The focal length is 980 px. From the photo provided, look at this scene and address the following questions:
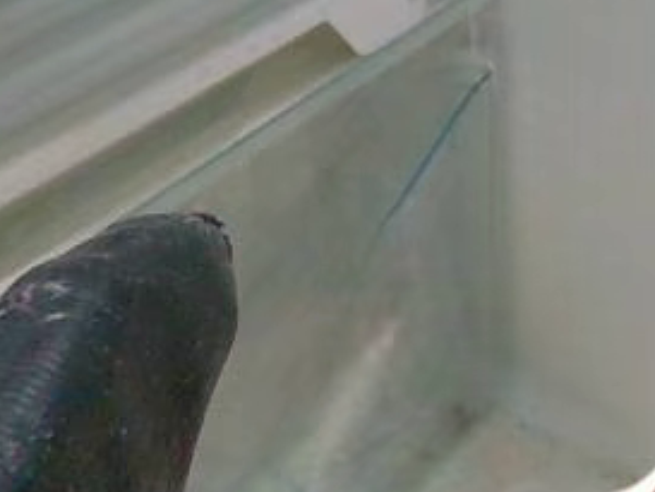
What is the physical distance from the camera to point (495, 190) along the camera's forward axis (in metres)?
0.379

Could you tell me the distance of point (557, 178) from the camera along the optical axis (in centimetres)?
35.5

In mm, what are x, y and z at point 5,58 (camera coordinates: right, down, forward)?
(-80, -48, 259)

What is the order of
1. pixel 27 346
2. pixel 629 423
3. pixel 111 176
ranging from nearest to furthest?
pixel 27 346
pixel 111 176
pixel 629 423

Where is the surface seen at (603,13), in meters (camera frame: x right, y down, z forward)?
(0.087, -0.073, 0.295)

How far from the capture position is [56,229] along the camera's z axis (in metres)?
0.238

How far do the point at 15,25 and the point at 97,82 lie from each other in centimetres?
4.0

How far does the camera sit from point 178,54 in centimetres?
25.5

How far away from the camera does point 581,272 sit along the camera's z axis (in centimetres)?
37.6

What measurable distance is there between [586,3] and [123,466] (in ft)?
0.846

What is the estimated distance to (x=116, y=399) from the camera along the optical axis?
0.075m

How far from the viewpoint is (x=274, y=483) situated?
1.191 ft

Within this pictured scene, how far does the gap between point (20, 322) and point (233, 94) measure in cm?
19.1

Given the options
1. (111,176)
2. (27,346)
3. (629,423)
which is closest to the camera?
(27,346)

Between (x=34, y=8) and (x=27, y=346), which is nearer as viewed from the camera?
(x=27, y=346)

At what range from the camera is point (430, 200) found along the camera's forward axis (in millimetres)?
350

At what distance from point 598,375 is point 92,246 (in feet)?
1.148

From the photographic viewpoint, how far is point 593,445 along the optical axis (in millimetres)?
424

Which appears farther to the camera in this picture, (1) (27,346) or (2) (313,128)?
(2) (313,128)

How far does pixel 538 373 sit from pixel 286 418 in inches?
5.43

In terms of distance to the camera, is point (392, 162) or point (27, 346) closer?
point (27, 346)

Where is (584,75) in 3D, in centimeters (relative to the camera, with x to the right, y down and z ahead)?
(8.6, -5.7, 31.5)

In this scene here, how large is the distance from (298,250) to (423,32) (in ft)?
0.258
